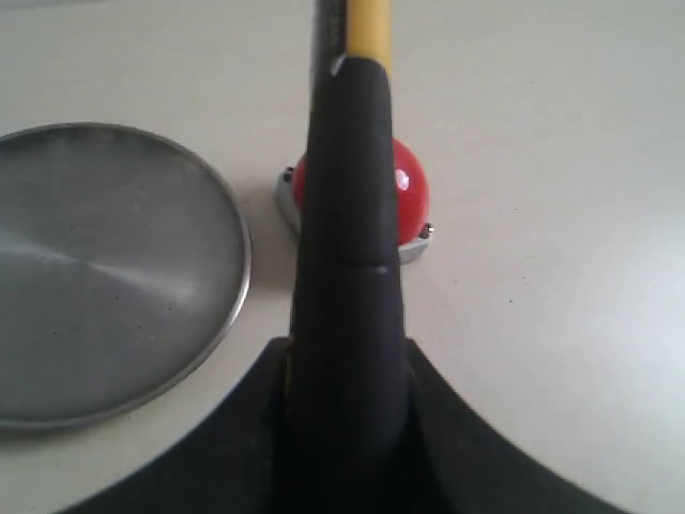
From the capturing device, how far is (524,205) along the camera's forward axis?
1.372ft

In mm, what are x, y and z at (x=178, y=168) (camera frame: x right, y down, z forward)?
(-112, -44, 364)

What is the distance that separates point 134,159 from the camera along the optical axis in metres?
0.363

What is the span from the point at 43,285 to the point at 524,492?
0.320 m

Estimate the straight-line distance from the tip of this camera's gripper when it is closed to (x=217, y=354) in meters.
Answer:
0.212

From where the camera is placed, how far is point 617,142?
476 mm

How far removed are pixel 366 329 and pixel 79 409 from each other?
0.820 feet

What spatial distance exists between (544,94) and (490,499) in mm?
492

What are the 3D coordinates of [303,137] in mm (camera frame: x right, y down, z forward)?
(-29, -75, 415)

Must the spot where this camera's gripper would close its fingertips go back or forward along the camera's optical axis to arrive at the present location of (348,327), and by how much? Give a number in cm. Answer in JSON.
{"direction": "back", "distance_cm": 3.7}

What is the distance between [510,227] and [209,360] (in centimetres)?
24.0

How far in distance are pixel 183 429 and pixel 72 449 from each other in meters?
0.055

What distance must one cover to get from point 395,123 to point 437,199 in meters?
0.080

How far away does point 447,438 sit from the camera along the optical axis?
7.6 cm

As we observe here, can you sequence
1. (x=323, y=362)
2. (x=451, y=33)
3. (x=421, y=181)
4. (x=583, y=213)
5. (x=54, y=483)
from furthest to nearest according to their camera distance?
(x=451, y=33)
(x=583, y=213)
(x=421, y=181)
(x=54, y=483)
(x=323, y=362)

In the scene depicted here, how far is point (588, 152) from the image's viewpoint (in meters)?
0.462

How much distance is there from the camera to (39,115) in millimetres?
381

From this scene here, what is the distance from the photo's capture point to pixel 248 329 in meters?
0.325

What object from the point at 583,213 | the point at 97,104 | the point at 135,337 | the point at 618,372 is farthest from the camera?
the point at 583,213

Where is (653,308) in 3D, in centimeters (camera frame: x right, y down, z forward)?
(22.8, 5.5, 38.8)

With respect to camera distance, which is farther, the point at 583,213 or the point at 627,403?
the point at 583,213

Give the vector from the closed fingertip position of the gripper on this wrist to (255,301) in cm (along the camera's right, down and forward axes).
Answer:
(-5.6, 1.2, 21.6)

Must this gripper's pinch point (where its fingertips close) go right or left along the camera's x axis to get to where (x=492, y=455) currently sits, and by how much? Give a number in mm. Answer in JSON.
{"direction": "right", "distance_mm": 18}

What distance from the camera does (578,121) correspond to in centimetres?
48.1

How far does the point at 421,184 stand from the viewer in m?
0.330

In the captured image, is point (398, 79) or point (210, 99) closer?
point (210, 99)
